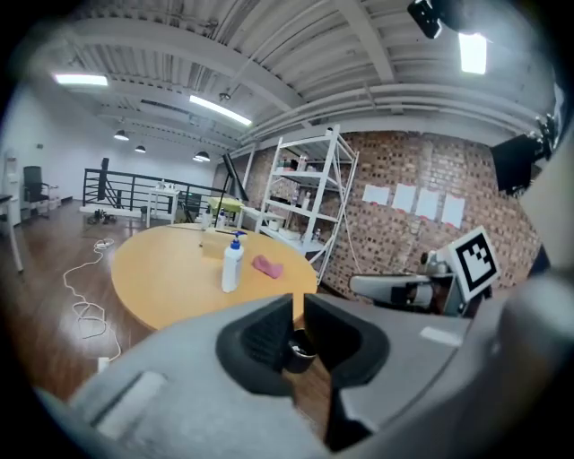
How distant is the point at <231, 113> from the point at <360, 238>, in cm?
275.9 cm.

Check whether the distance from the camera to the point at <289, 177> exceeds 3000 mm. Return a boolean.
False

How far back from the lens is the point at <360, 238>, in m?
1.481 m.

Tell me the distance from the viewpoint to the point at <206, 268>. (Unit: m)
0.447 m.

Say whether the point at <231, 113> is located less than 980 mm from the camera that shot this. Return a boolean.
False

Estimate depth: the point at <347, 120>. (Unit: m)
1.627 m.

